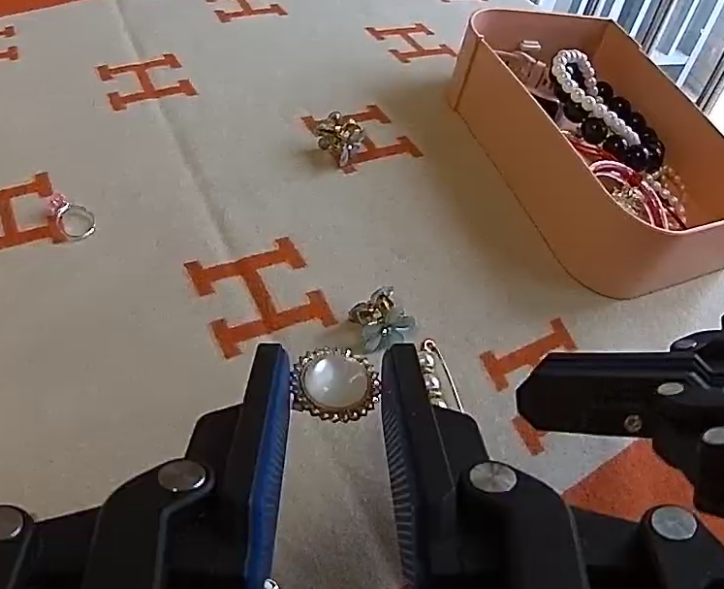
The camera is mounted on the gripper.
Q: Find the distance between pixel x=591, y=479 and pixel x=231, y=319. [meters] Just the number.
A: 0.148
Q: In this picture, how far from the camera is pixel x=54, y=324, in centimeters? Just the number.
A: 19.8
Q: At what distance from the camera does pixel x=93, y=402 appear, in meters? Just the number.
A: 0.185
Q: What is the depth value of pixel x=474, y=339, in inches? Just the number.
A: 9.2
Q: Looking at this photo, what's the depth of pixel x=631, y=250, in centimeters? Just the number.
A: 23.6
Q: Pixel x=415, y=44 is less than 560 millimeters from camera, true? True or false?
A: True.
